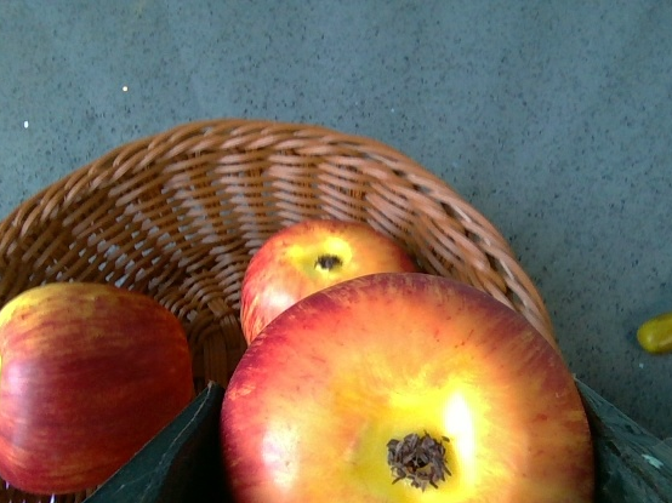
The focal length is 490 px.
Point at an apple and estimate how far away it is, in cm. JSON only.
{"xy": [405, 436], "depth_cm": 7.3}
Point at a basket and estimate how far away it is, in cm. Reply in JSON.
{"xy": [166, 217], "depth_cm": 22.9}
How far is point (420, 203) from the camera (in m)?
0.20
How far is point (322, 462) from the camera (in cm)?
7.1
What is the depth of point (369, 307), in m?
0.08
